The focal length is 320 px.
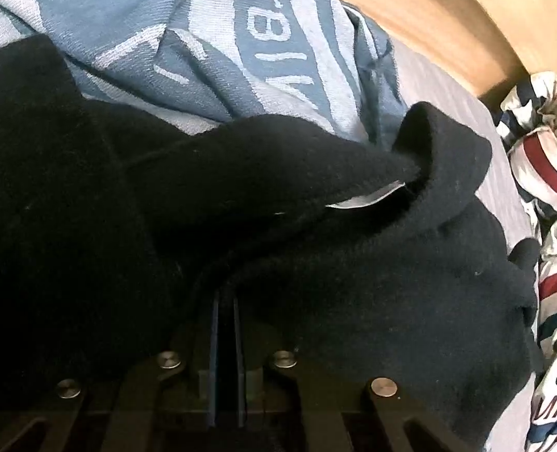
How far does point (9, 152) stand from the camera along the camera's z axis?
74 millimetres

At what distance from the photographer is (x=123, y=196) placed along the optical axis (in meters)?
0.094

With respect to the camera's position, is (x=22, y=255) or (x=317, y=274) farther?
(x=317, y=274)

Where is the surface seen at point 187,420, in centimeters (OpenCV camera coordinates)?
(-2.0, 4.8, 6.5)

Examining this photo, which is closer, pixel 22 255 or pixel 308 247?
pixel 22 255

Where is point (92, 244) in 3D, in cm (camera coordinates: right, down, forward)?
(-5.9, 0.7, 8.9)

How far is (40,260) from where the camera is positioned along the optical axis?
8.2 cm

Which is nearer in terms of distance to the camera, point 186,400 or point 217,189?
point 186,400

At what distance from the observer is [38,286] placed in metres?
0.081

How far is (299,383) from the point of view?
0.080 meters

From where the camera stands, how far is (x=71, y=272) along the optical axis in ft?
0.285

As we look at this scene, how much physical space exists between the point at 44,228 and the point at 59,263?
13 millimetres

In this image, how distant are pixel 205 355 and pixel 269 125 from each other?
76 mm

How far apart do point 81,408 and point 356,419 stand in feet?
0.230

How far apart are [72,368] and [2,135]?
0.083m

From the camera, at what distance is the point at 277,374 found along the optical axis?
84mm

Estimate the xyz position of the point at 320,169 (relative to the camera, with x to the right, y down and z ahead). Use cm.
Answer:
(1.4, -1.9, 10.7)

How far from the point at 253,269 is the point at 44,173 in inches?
3.22

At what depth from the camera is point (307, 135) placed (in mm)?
107

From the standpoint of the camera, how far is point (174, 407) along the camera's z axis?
69 millimetres
